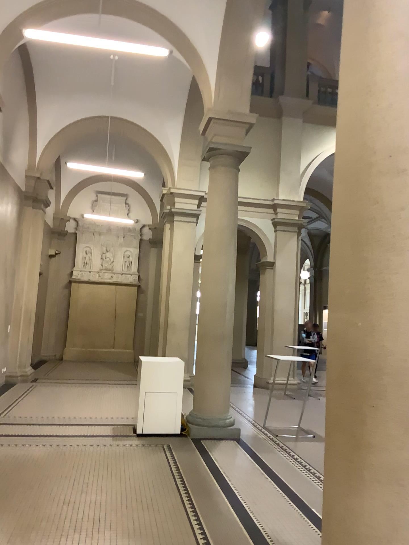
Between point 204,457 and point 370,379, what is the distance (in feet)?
10.3

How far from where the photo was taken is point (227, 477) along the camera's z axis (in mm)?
4504

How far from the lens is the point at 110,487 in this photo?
413 centimetres

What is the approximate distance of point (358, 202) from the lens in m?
2.54

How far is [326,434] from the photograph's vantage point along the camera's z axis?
8.15 feet

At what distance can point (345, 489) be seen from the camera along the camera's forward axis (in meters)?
2.36

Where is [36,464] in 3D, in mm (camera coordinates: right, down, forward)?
(-1652, 1949, 4465)

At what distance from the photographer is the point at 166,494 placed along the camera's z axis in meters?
4.08

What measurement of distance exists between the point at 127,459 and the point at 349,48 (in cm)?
428

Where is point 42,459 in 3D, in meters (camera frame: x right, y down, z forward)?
(-1.63, 1.96, 4.58)

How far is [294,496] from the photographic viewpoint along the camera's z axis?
414cm

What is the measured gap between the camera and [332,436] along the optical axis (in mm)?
2443

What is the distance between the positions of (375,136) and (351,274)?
78cm

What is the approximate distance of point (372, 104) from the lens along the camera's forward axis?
101 inches

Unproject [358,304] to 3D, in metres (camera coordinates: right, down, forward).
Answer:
(0.84, 0.21, 2.47)
